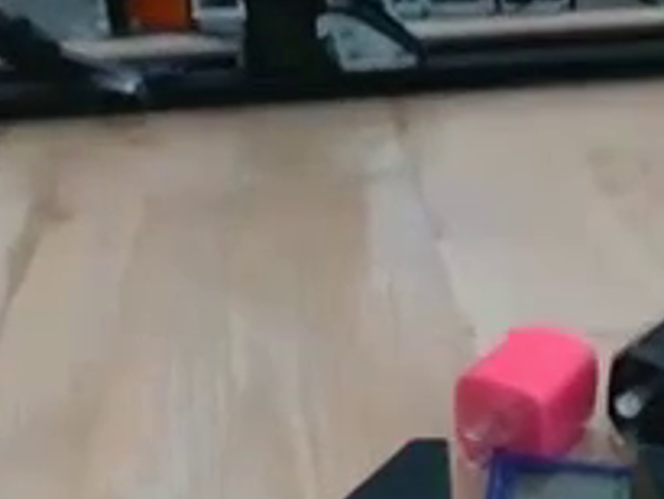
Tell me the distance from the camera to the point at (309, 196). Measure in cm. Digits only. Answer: 55.0
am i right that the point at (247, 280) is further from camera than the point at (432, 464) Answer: Yes.
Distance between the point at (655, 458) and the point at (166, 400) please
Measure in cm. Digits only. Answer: 30.8
